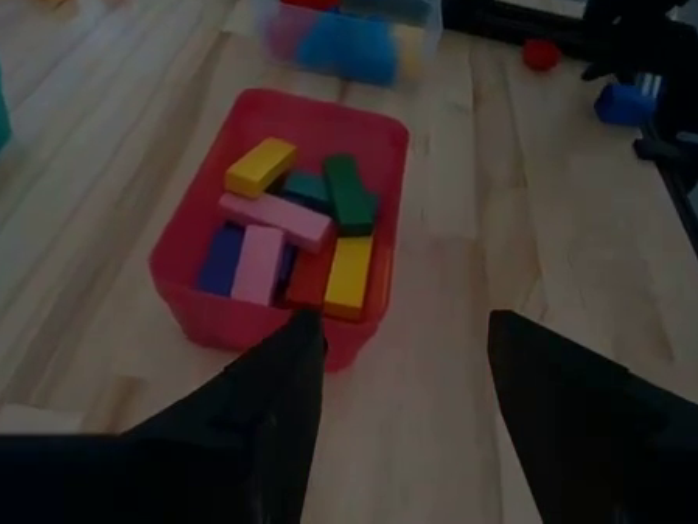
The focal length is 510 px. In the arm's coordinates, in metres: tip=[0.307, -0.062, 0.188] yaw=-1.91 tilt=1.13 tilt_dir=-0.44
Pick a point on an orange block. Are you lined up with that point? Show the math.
Orange block: at (311, 266)
Where the gripper would land if lowered vertically: below the image
Error right in the image ~ -0.014 m
Error up in the image ~ 0.164 m
Image right, in the arm's axes = (cos(yaw), sin(yaw)) = (cos(-1.91), sin(-1.91)) = (-0.333, -0.943)
Image up, in the arm's axes = (-sin(yaw), cos(yaw)) = (0.943, -0.333)
Move = error right * image right + error up * image up = -0.014 * (-0.333, -0.943) + 0.164 * (0.943, -0.333) = (0.159, -0.041) m
New position = tip + move = (0.307, -0.062) + (0.159, -0.041) = (0.466, -0.103) m
Length of the move = sqrt(0.159**2 + (-0.041)**2) = 0.164 m
Lined up (within 0.02 m)? 0.164 >= 0.02, so no
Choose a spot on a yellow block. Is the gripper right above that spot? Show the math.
Yellow block: at (266, 160)
Where the gripper would land if lowered vertically: below the image
Error right in the image ~ -0.056 m
Error up in the image ~ 0.233 m
Image right, in the arm's axes = (cos(yaw), sin(yaw)) = (cos(-1.91), sin(-1.91)) = (-0.333, -0.943)
Image up, in the arm's axes = (-sin(yaw), cos(yaw)) = (0.943, -0.333)
Move = error right * image right + error up * image up = -0.056 * (-0.333, -0.943) + 0.233 * (0.943, -0.333) = (0.238, -0.025) m
New position = tip + move = (0.307, -0.062) + (0.238, -0.025) = (0.545, -0.087) m
Length of the move = sqrt(0.238**2 + (-0.025)**2) = 0.239 m
Lined up (within 0.02 m)? 0.239 >= 0.02, so no
